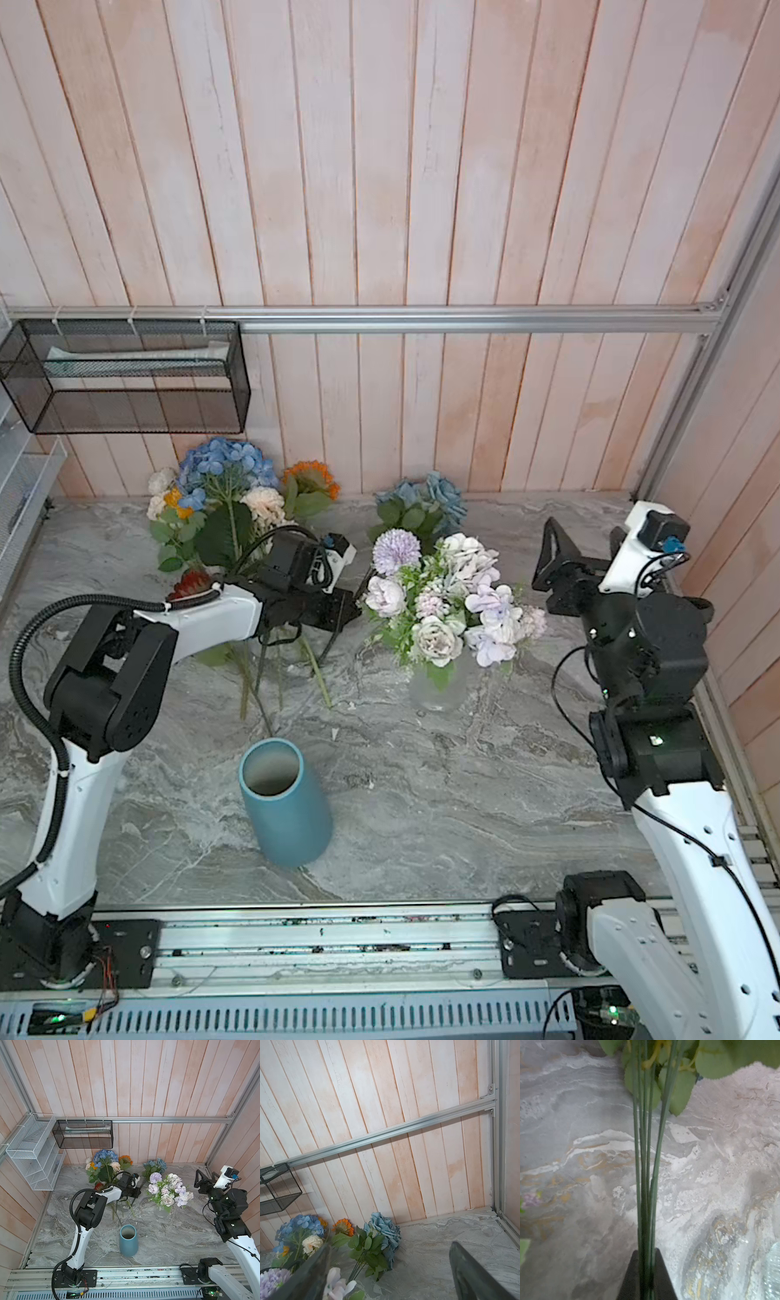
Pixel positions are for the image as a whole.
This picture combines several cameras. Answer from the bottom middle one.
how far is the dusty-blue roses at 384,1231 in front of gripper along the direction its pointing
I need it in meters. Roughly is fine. About 0.28 m, forward only.
